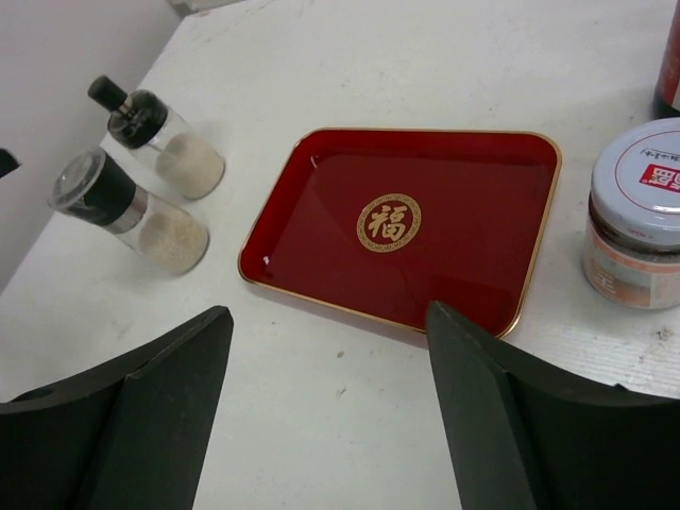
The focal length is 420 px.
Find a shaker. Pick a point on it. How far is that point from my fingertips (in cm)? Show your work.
Where the fingertips would meet: pixel (327, 313), depth ≈ 14.9 cm
Shaker: pixel (145, 124), depth ≈ 39.3 cm
Ahead = object depth − fingertip depth = 39.3 − 14.9 = 24.4 cm
Right of the fingertips ≈ -18.1 cm
Down from the fingertips ≈ -14.6 cm
Total distance = √(ahead² + right² + down²) = √(24.4² + (-18.1)² + (-14.6)²) = 33.7 cm
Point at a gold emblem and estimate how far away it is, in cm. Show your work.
Pixel: (388, 223)
Edge pixels: (357, 223), (420, 223)
Apparent span = 420 − 357 = 63 px
Physical span ≈ 5.4 cm
Distance from the camera = focal length × physical span ÷ apparent span = 420 × 5.4 ÷ 63 = 36.0 cm
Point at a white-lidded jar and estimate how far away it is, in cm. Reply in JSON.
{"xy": [631, 255], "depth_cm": 19.5}
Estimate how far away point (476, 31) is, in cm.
40.6
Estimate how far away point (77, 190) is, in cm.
32.3
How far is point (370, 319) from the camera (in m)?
0.296
